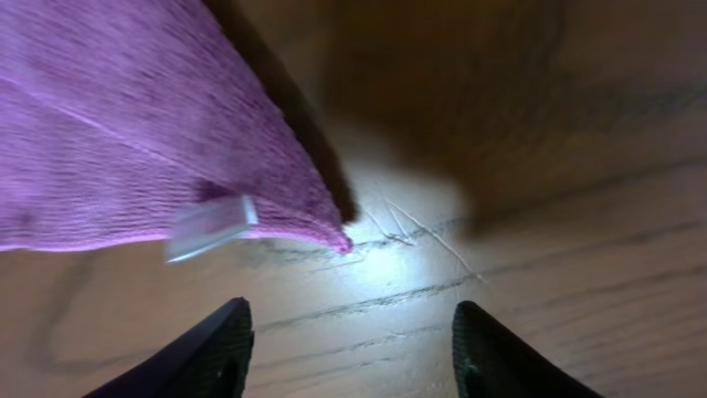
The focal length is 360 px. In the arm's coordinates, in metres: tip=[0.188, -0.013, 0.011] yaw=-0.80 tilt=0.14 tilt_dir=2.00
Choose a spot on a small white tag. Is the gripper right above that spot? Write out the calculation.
Small white tag: at (217, 221)
Spot straight below the gripper: (361, 269)
Offset right in the image ≈ -0.037 m
Offset up in the image ≈ 0.025 m
Image right, in the arm's axes = (cos(yaw), sin(yaw)) = (cos(-0.80), sin(-0.80)) = (0.697, -0.717)
Image up, in the arm's axes = (-sin(yaw), cos(yaw)) = (0.717, 0.697)
Move = offset right × image right + offset up × image up = -0.037 × (0.697, -0.717) + 0.025 × (0.717, 0.697) = (-0.008, 0.044) m
Target = tip + move = (0.188, -0.013) + (-0.008, 0.044) = (0.180, 0.031) m
Distance to move = √((-0.008)² + 0.044²) = 0.045 m
Lined up (within 0.02 m)? 0.045 ≥ 0.02, so no
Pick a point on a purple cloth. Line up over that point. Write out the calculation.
Purple cloth: at (144, 127)
Spot straight below the gripper: (361, 269)
Offset right in the image ≈ -0.059 m
Offset up in the image ≈ 0.049 m
Image right, in the arm's axes = (cos(yaw), sin(yaw)) = (cos(-0.80), sin(-0.80)) = (0.697, -0.717)
Image up, in the arm's axes = (-sin(yaw), cos(yaw)) = (0.717, 0.697)
Move = offset right × image right + offset up × image up = -0.059 × (0.697, -0.717) + 0.049 × (0.717, 0.697) = (-0.006, 0.076) m
Target = tip + move = (0.188, -0.013) + (-0.006, 0.076) = (0.182, 0.063) m
Distance to move = √((-0.006)² + 0.076²) = 0.076 m
Lined up already (within 0.02 m)? 0.076 ≥ 0.02, so no
